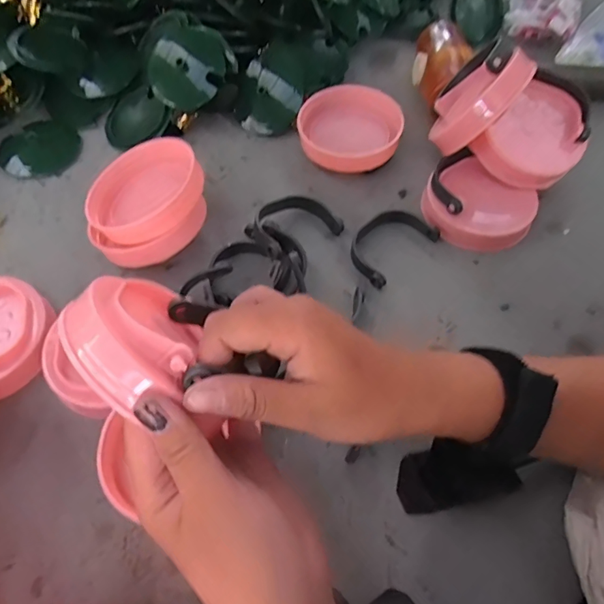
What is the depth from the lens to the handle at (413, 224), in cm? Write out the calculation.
Edge pixels: (357, 269), (418, 218)
True size parallel to the image plane ~ 6.9 cm
Size in pixels = sqrt((418 - 357)**2 + (269 - 218)**2) = 80 px
Focal length ~ 480 px
Depth = focal length * true size / size in pixels = 480 * 6.9 / 80 = 41.4 cm
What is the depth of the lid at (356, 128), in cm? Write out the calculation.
Edge pixels: (297, 128), (403, 128)
True size parallel to the image plane ~ 10.2 cm
Size in pixels = 403 - 297 = 106 px
Depth = focal length * true size / size in pixels = 480 * 10.2 / 106 = 46.2 cm
